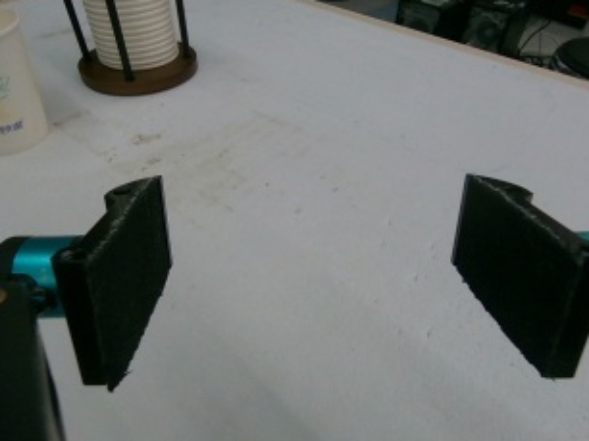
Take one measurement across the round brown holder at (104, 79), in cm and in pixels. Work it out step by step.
Actual span: about 10.0 cm
Edge pixels: (82, 75), (197, 65)
Span in the image = sqrt((197 - 82)^2 + (75 - 65)^2) = 115 px
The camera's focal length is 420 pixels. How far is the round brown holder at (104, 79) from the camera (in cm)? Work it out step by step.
Depth = focal length * actual span / span in the image = 420 * 10.0 / 115 = 36.5 cm
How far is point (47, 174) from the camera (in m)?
0.280
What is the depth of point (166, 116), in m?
0.334
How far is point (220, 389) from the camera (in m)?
0.178
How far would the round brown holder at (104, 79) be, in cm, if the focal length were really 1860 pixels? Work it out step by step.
Depth = focal length * actual span / span in the image = 1860 * 10.0 / 115 = 161.7 cm
